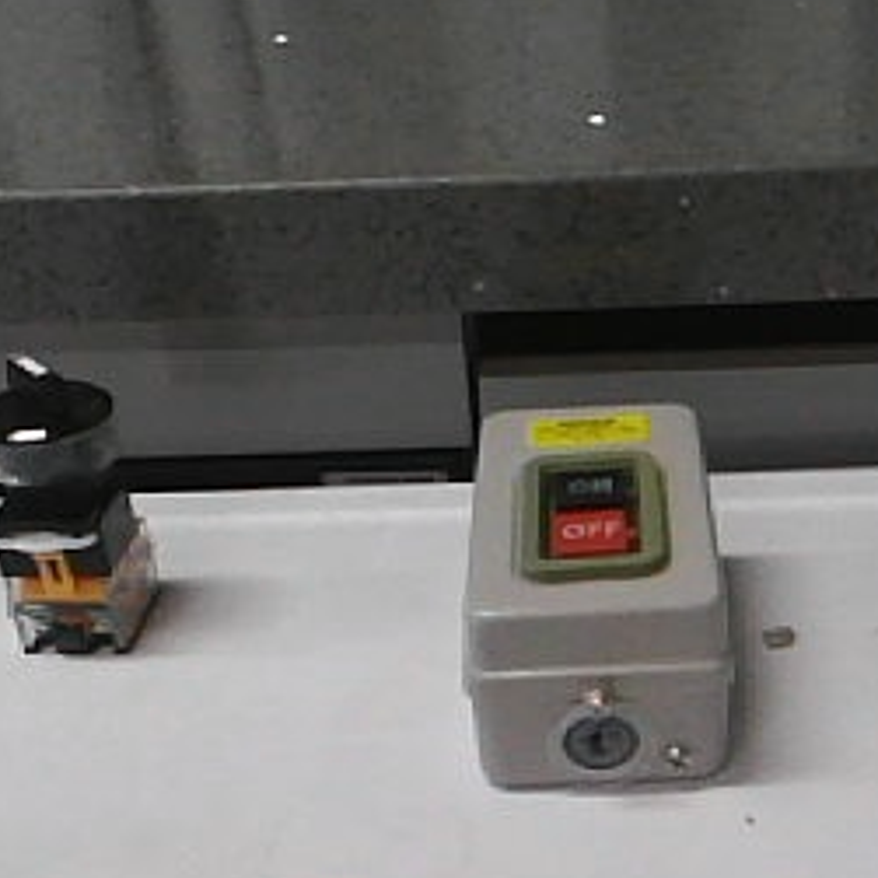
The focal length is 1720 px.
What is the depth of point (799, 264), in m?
0.47
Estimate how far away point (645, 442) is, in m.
0.43
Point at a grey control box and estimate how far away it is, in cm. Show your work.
Pixel: (596, 631)
Edge pixels: (466, 596), (725, 596)
Apparent span = 725 - 466 = 259 px
Physical span ≈ 5.6 cm
Distance from the camera = focal length × physical span / apparent span = 1720 × 5.6 / 259 = 37.2 cm
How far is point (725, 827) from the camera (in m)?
0.38
